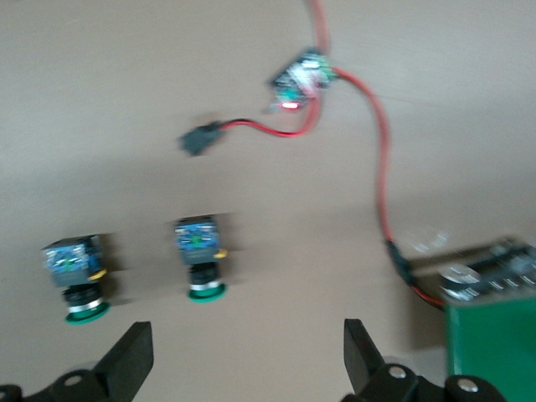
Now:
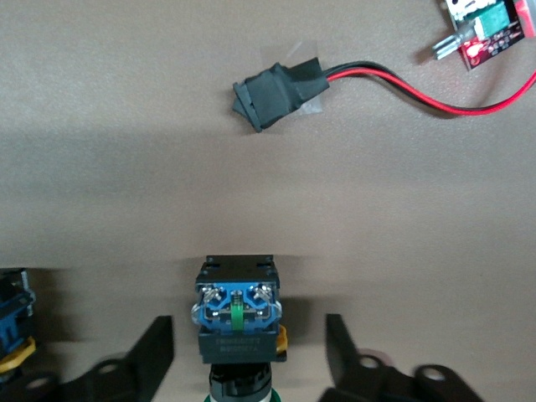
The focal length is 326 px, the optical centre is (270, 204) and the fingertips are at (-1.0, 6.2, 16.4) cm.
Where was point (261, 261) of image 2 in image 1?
[205, 216]
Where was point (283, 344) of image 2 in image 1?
[224, 254]
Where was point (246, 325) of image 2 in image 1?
[201, 245]
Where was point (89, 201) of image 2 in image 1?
[120, 197]
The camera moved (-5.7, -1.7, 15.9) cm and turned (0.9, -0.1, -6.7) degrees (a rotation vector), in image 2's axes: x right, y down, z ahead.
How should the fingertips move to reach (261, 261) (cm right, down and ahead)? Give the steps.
Same point in image 1: (205, 216)
Lens distortion: small
Without the rotation = (205, 216) rotated by (-0.9, 0.1, 6.7) degrees = (204, 213)
Shift in x = 204 - 261 = -57 px
Pixels from centre = 204 - 270 = -66 px
Depth = (focal length · move right - pixels from centre · move ahead) / shift = (326 · (-5.7) - (-66) · 15.9) / (-57) = (-1858.2 - (-1049.4)) / (-57) = -808.8 / (-57) = 14.2 cm
Right of the camera = (x - centre x) · depth / focal length = (261 - 270) · 14.2 / 326 = -0.4 cm
Down from the camera = (y - centre y) · depth / focal length = (261 - 204) · 14.2 / 326 = 2.5 cm
Offset = (right, down, depth) - fingertips = (-0.4, 2.5, 14.2) - (-1.0, 6.2, 16.4) = (0.6, -3.7, -2.2) cm
Would closing now pinch that exact spot? no
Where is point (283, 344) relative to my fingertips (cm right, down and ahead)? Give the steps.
Same point in image 1: (224, 254)
Lens distortion: small
Without the rotation = (224, 254) rotated by (-0.9, 0.1, 6.7) degrees = (219, 254)
Shift in y = 254 - 344 = -90 px
Pixels from centre = 254 - 204 = 50 px
Depth = (focal length · move down - pixels from centre · move ahead) / shift = (326 · (-1.7) - 50 · 15.9) / (-90) = (-554.2 - 795) / (-90) = -1349.2 / (-90) = 15.0 cm
Right of the camera = (x - centre x) · depth / focal length = (283 - 270) · 15.0 / 326 = 0.6 cm
Down from the camera = (y - centre y) · depth / focal length = (344 - 204) · 15.0 / 326 = 6.4 cm
Offset = (right, down, depth) - fingertips = (0.6, 6.4, 15.0) - (-1.0, 6.2, 16.4) = (1.6, 0.2, -1.4) cm
Would closing now pinch that exact spot? yes
